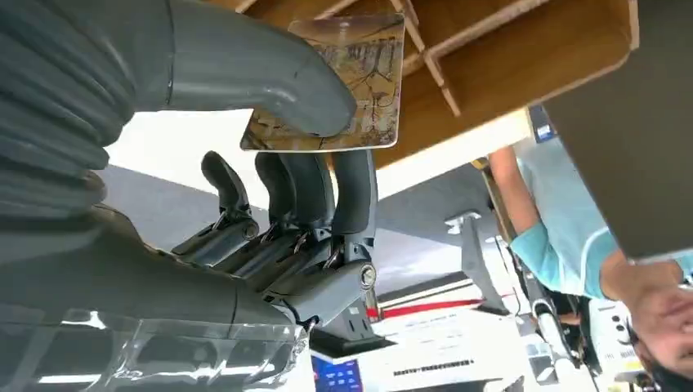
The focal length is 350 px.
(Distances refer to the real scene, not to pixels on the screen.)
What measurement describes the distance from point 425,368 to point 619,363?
15.750ft

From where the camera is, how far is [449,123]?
0.240 metres

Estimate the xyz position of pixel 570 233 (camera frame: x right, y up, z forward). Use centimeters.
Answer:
(49.2, -7.6, 77.4)

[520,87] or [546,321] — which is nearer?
[520,87]

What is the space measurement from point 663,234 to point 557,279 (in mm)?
694

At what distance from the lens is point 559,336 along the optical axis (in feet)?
5.727

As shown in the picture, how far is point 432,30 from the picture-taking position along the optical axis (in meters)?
0.205

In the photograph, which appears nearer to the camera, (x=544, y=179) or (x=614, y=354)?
(x=544, y=179)

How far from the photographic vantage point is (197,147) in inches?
16.71

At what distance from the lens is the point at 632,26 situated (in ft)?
0.610

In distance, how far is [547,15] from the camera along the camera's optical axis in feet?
0.740

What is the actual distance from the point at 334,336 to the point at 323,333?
50 mm

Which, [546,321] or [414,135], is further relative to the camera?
[546,321]

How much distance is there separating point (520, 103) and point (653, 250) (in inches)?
4.90

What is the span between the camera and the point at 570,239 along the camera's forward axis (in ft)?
2.538

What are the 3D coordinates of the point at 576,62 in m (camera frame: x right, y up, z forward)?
(0.136, 0.081, 0.208)

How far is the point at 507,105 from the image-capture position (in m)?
0.222
